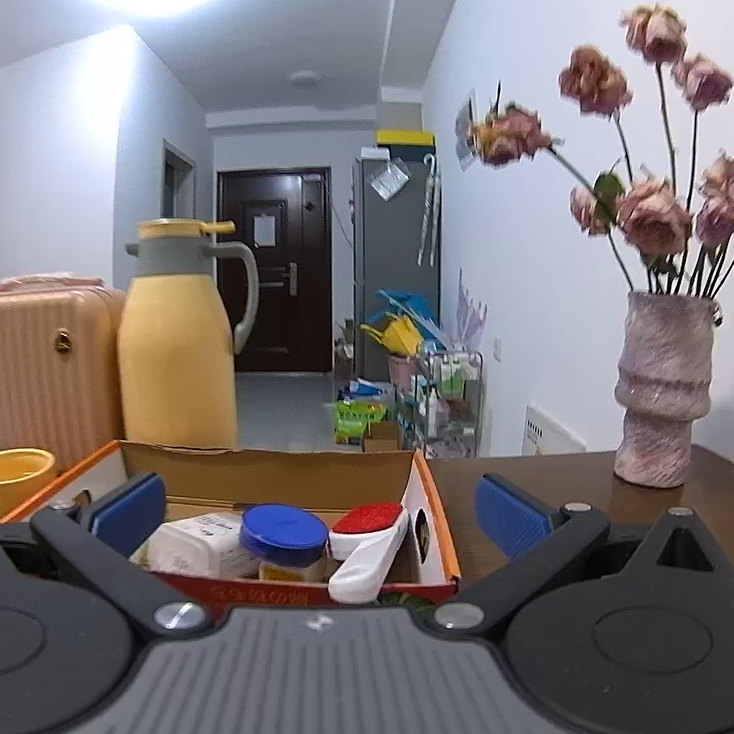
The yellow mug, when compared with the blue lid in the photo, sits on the left.
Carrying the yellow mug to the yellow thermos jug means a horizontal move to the right in the frame.
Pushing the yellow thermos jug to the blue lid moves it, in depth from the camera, closer
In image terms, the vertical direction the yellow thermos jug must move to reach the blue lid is down.
